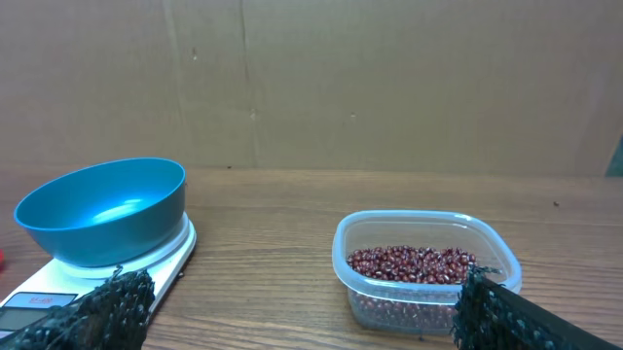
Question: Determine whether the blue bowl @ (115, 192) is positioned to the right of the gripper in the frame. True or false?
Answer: False

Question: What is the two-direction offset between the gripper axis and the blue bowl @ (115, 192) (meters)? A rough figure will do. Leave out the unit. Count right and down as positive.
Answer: -0.26, 0.13

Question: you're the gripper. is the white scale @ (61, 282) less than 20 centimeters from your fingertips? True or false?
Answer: False

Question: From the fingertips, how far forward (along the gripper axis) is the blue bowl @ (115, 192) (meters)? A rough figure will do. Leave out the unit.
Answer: 0.30

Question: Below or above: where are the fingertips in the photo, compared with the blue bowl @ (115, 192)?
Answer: Below

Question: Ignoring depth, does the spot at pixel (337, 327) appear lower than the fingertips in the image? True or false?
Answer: True

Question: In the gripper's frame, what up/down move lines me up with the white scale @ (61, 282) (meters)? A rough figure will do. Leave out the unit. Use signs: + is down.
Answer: 0.17

